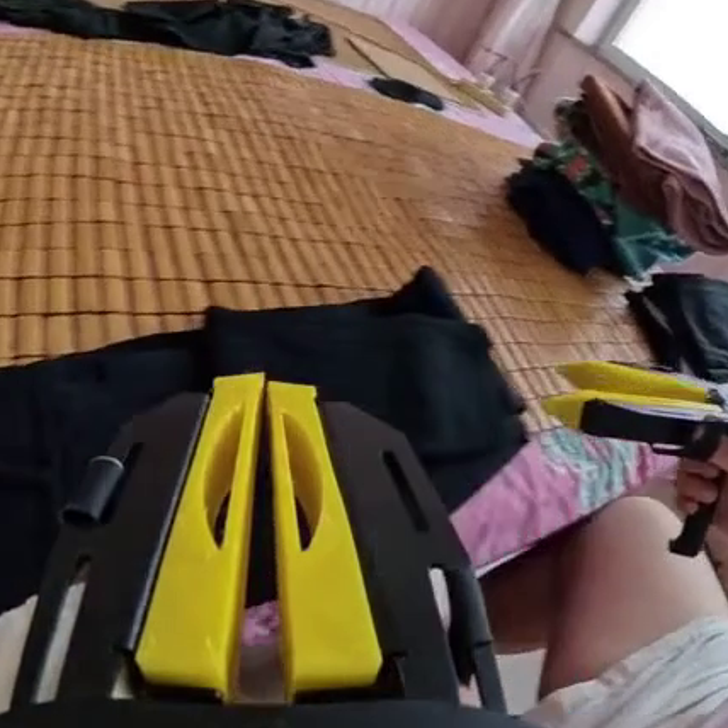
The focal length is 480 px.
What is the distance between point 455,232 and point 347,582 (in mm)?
791

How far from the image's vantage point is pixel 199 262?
47.5 centimetres

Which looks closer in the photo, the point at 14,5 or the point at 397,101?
the point at 14,5

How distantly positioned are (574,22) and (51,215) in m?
2.502

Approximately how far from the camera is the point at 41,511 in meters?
0.250

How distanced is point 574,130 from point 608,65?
1.428 m

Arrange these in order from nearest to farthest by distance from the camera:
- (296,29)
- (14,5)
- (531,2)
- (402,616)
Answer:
(402,616) → (14,5) → (296,29) → (531,2)

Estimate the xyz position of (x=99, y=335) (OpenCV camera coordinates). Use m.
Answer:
(-0.223, -0.025, 0.364)

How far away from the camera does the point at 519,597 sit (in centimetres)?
65.0

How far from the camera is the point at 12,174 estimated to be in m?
0.421

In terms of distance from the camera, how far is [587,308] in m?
0.887

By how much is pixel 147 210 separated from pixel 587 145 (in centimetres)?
88.4

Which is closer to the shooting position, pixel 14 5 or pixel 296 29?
pixel 14 5

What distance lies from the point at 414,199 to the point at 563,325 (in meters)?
0.332

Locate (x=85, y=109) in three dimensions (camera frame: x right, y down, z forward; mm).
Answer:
(-384, -374, 554)

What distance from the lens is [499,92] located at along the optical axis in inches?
62.55

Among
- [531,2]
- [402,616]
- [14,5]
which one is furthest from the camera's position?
[531,2]

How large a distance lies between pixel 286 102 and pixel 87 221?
0.547 m

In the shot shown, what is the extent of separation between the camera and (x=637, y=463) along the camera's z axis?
0.694 m

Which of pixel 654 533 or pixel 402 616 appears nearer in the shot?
pixel 402 616

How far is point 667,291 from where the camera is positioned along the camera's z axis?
96.2 cm

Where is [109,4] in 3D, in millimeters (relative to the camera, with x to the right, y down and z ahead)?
(-579, -902, 868)

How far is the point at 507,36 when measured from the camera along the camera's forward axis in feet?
6.519
